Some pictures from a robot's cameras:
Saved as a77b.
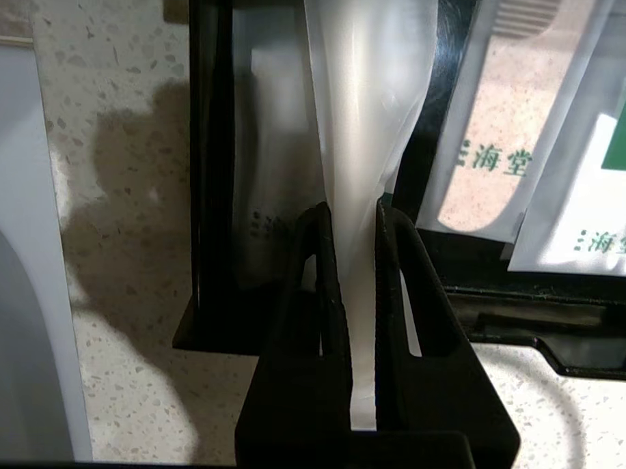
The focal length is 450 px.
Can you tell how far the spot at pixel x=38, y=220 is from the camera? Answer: Approximately 42.1 centimeters
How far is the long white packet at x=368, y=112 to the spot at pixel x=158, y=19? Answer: Approximately 7.9 centimeters
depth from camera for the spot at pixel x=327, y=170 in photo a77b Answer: Approximately 13.2 centimeters
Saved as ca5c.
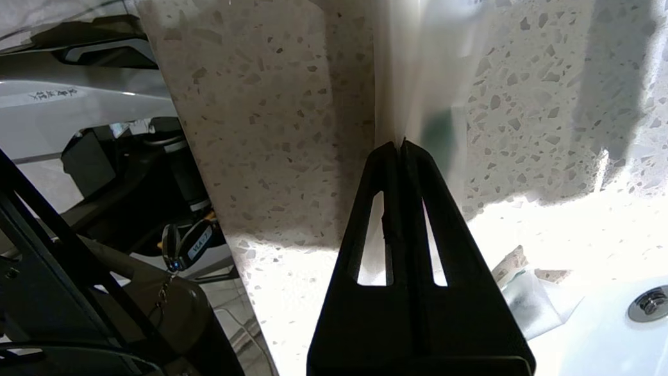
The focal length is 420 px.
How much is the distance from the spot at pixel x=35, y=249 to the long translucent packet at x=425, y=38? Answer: Approximately 24.7 centimeters
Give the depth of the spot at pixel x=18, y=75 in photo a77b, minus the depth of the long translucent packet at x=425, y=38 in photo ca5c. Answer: 25.7 centimeters
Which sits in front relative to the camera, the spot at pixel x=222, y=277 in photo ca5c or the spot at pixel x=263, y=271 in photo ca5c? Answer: The spot at pixel x=263, y=271 in photo ca5c
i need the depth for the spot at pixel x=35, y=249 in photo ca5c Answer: Approximately 24.7 centimeters
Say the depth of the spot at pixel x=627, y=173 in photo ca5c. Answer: Approximately 14.1 centimeters
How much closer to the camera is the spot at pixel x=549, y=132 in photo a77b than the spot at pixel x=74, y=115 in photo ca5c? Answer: 64.0 centimeters
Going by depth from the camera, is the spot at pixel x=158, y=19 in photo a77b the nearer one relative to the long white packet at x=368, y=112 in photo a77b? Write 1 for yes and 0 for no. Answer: 0
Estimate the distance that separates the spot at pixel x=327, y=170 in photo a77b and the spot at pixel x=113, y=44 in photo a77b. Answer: Approximately 8.7 centimeters
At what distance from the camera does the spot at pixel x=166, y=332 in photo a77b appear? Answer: Approximately 20.0 centimeters
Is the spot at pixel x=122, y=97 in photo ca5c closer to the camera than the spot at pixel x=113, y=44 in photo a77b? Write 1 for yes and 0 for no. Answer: 0
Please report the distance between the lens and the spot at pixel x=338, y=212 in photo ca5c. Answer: Approximately 14.8 centimeters
